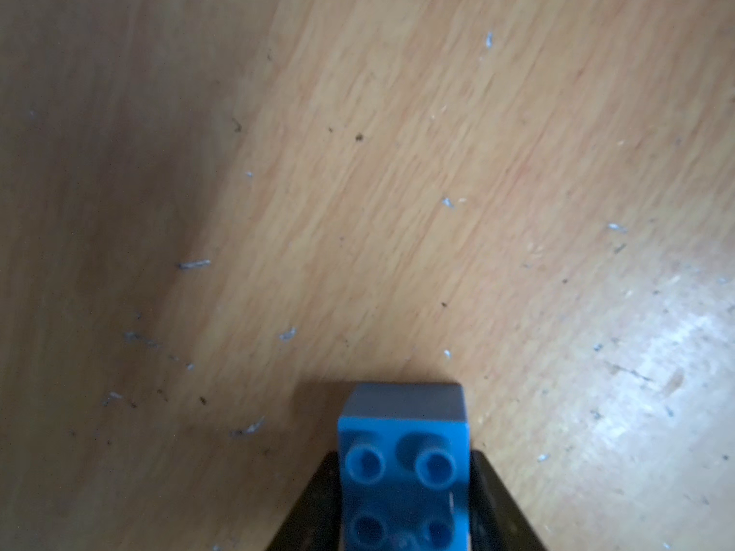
Q: distance between the light blue brick at 404,410 and the table at 425,189? Give it in metres.
approx. 0.053 m
How far away from the viewer does point 373,313 sit? Give it in metres.
approx. 0.093 m
Length of the straight line joining point 392,27 and point 587,196? Give it in metres.
approx. 0.064 m
Let me know the depth of point 526,401. Give it in metres.
approx. 0.088 m
Depth of the light blue brick at 404,410 from the viewer? Give it in metres.
approx. 0.078 m
